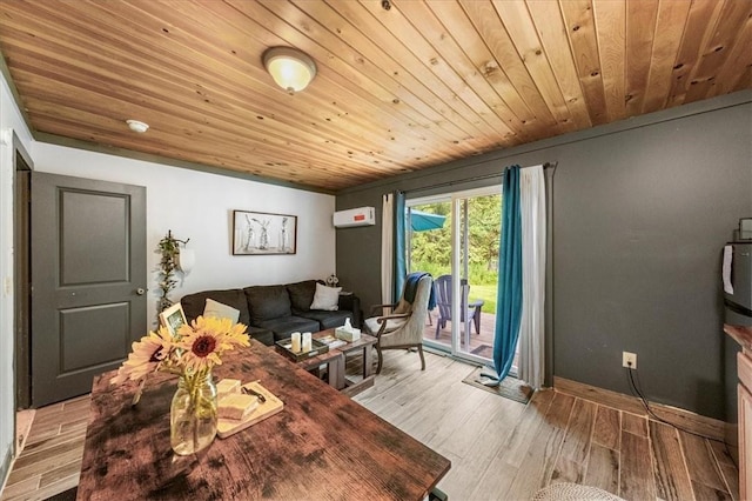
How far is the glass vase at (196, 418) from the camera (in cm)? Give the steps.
Edge pixels: (192, 373), (192, 454)
True size ≈ 24.5 cm
Size in the image = 454 − 373 = 81 px
Focal length ≈ 280 px
Distance from the camera = focal length × true size ÷ size in the image = 280 × 24.5 ÷ 81 = 84.7 cm
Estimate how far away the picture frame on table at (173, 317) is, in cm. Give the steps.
Edge pixels: (161, 325), (181, 306)
True size ≈ 12.2 cm
Size in the image = √((181 − 161)² + (325 − 306)²) = 28 px
Distance from the camera = focal length × true size ÷ size in the image = 280 × 12.2 ÷ 28 = 122.0 cm
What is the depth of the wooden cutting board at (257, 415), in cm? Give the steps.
Edge pixels: (217, 434), (283, 401)
True size ≈ 25.0 cm
Size in the image = √((283 − 217)² + (434 − 401)²) = 74 px
Distance from the camera = focal length × true size ÷ size in the image = 280 × 25.0 ÷ 74 = 94.6 cm
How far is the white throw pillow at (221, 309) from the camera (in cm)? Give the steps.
Edge pixels: (204, 307), (239, 315)
True size ≈ 39.3 cm
Size in the image = √((239 − 204)² + (315 − 307)²) = 36 px
Distance from the camera = focal length × true size ÷ size in the image = 280 × 39.3 ÷ 36 = 305.7 cm
